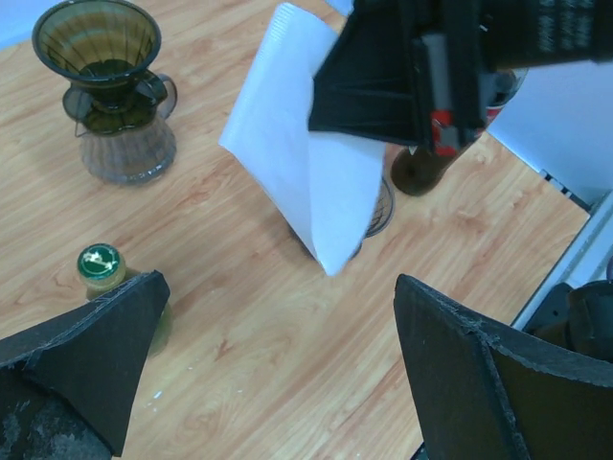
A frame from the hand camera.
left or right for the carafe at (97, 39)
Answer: left
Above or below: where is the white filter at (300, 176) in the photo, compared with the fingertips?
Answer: Above
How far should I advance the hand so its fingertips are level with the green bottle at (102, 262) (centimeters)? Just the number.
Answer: 6.4
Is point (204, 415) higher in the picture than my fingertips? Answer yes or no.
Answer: No
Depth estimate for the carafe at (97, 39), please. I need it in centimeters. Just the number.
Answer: 39.5
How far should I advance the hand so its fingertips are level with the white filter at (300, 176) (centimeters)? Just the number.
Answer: 8.8
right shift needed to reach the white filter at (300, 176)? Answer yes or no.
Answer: Yes
